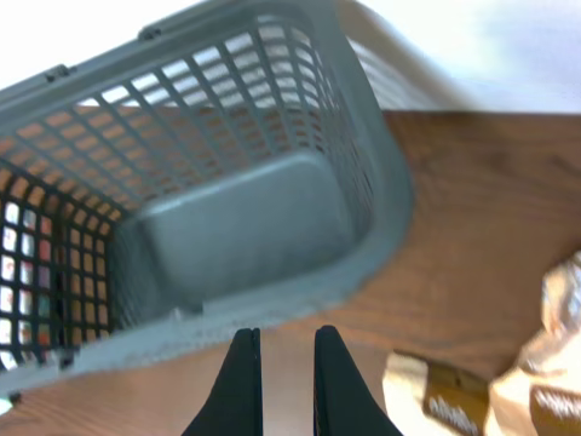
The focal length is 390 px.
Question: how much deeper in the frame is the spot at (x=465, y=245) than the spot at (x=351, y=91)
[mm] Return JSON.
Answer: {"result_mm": 208}

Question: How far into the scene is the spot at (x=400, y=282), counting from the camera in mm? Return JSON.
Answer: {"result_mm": 504}

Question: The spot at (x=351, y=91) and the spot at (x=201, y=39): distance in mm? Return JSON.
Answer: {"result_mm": 190}

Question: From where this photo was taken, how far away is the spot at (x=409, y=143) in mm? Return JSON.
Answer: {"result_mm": 576}

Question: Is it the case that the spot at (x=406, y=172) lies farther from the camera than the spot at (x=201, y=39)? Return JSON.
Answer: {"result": false}

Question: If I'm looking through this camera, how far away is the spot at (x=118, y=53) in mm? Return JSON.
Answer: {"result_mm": 392}

